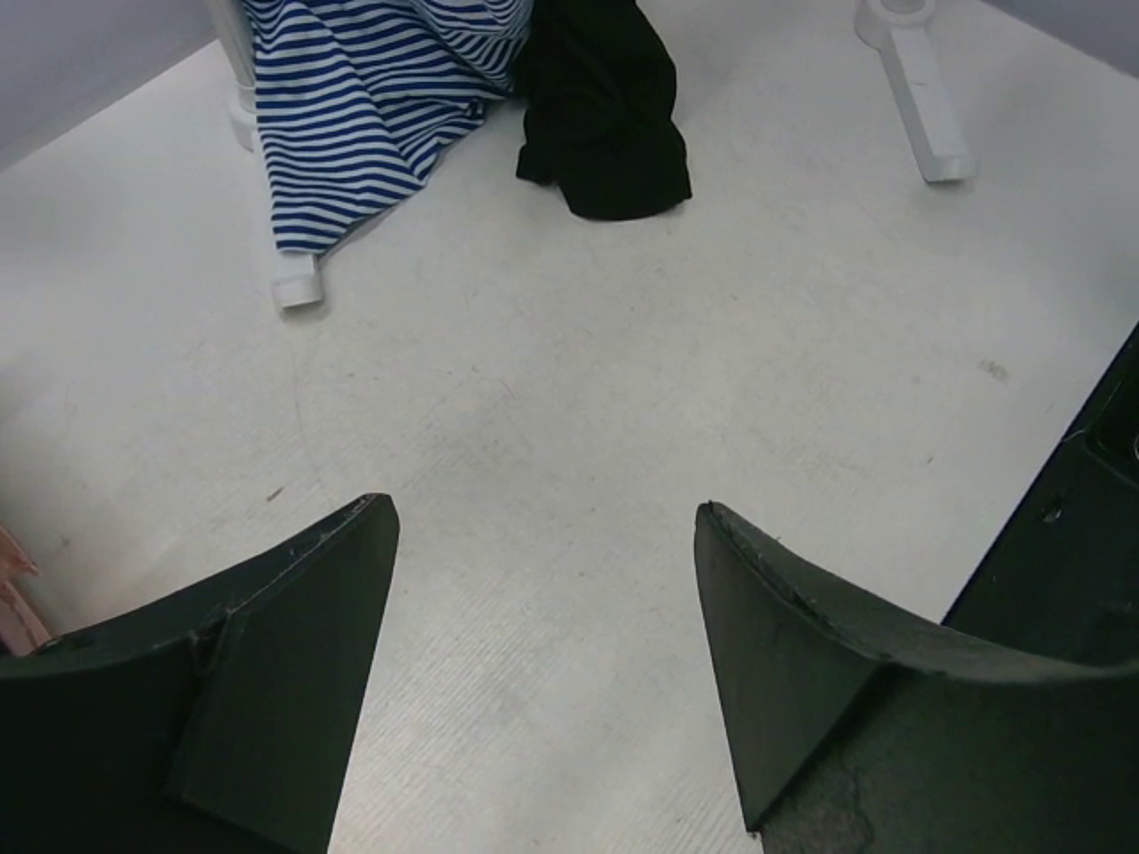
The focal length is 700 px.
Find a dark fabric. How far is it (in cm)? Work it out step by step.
Pixel: (595, 72)
Edge pixels: (528, 111), (672, 108)
Span in the image = sqrt((672 - 528)^2 + (111 - 108)^2) = 144 px
Physical span: about 10.5 cm
Depth = focal length * physical span / span in the image = 700 * 10.5 / 144 = 51.0 cm
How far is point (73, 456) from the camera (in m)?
0.433
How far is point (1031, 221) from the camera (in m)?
0.517
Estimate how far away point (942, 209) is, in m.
0.520
